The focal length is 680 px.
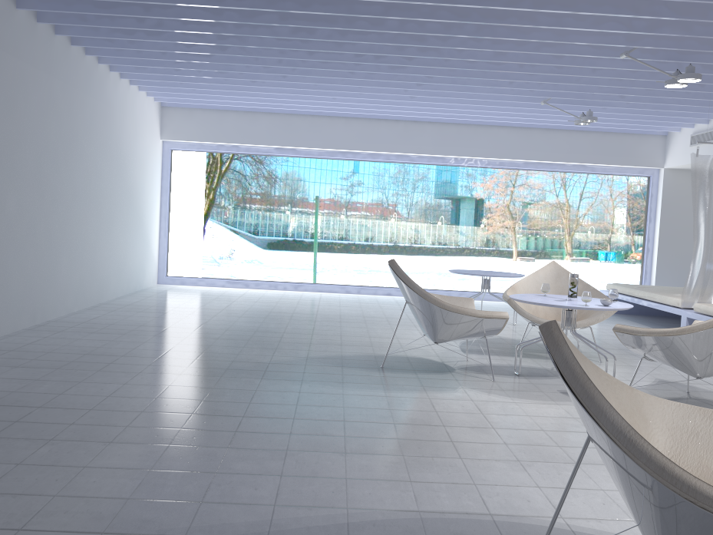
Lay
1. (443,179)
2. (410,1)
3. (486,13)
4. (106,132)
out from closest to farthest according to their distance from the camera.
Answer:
(410,1), (486,13), (106,132), (443,179)

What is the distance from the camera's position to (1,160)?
16.3 ft

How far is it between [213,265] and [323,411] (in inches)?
315

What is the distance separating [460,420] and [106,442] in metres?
1.73

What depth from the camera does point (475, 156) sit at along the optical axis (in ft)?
31.0

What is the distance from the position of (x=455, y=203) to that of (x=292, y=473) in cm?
901

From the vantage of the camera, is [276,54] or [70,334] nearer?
[70,334]

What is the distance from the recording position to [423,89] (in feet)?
23.8

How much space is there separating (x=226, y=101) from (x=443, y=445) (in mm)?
6877

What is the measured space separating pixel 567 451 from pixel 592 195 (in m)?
8.95

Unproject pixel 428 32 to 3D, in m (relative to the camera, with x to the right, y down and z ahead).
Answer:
(0.55, -1.78, 5.15)

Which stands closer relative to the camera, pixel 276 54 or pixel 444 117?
pixel 276 54

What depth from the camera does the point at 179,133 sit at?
9304mm

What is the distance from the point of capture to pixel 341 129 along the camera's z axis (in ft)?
30.7

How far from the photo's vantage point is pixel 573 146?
373 inches

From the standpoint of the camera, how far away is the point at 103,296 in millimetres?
7350

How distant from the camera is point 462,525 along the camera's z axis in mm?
2273

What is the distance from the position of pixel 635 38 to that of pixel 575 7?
1001 mm

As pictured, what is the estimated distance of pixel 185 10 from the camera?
5.09 m

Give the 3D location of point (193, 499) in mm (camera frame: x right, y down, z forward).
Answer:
(-564, 803, 2359)

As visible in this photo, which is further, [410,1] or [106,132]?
[106,132]

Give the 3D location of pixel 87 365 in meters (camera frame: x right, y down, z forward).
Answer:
(-1.70, 0.62, 4.29)

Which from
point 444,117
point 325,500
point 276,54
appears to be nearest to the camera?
point 325,500
